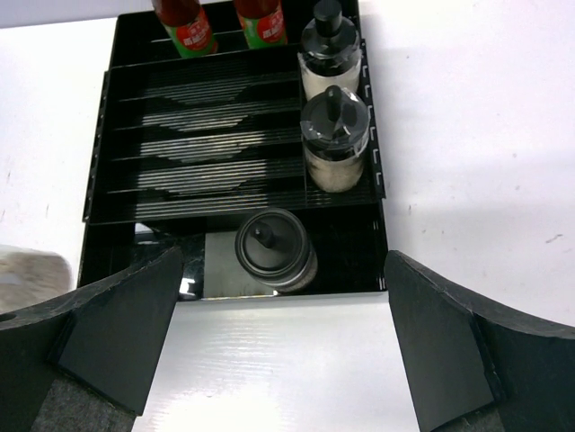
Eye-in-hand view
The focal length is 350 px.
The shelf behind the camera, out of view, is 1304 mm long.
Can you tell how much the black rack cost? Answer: No, I can't tell its price from a photo.
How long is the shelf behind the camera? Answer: The shelf behind the camera is 1304 mm long.
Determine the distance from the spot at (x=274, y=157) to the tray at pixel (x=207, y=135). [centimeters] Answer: 9.2 cm.
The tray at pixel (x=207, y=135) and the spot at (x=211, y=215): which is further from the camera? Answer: The tray at pixel (x=207, y=135).
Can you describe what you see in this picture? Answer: A black rack on a white surface holds three clear jars with dark lids and two red bottles with green and red labels, with dark gripper fingers in the lower corners and a blurry pale object at the left edge.
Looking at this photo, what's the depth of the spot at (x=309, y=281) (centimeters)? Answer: 36.2 cm.
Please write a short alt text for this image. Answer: Gripper fingers in front of a black rack of jars and bottles on a white surface.
